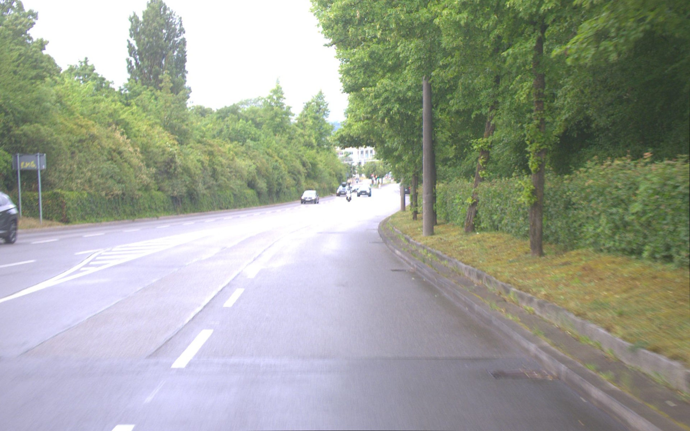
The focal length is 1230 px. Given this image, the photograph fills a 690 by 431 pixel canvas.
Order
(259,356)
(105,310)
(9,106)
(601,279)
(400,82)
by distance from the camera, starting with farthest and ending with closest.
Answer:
(9,106)
(400,82)
(105,310)
(601,279)
(259,356)

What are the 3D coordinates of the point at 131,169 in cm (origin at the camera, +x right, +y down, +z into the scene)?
(-1147, -224, 6680)

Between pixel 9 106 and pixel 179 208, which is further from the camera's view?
pixel 179 208

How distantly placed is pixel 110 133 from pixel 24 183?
10858 mm

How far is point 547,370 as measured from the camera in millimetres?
11044

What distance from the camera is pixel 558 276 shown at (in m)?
17.0

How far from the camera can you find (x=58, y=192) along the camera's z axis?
5545cm

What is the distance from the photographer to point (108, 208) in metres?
60.7

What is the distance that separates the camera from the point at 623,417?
8206 mm

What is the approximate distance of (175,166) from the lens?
252 ft

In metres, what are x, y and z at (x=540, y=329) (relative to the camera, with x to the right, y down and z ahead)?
(2.09, 1.25, 13.00)

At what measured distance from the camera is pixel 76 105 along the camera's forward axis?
209 ft

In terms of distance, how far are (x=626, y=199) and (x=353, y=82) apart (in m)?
22.9

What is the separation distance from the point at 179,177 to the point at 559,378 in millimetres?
69659

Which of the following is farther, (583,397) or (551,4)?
(551,4)

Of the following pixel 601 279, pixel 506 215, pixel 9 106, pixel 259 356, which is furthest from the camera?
pixel 9 106

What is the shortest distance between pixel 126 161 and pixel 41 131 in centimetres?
1336

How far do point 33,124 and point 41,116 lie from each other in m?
0.52

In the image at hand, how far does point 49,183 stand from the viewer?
55723mm

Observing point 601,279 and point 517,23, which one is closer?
point 601,279

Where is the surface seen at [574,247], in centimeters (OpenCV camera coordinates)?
(389, 61, 2067)

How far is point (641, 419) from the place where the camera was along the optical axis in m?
7.98

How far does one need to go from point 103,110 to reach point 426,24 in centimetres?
5586
